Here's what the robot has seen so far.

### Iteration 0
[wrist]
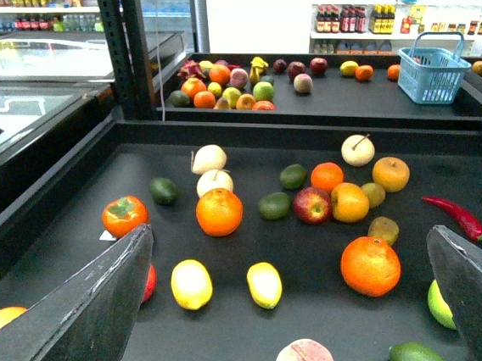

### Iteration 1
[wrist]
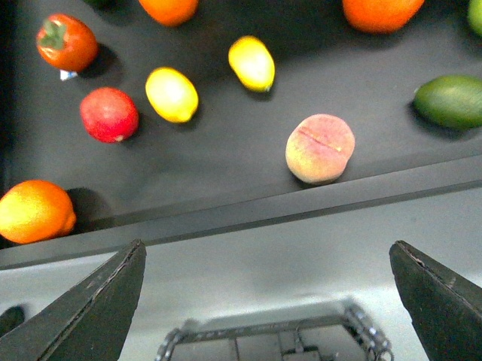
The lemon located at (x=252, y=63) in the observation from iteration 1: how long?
85 mm
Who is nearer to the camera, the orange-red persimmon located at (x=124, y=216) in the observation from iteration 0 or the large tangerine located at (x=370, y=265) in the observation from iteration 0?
the large tangerine
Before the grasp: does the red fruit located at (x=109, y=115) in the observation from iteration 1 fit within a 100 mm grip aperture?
yep
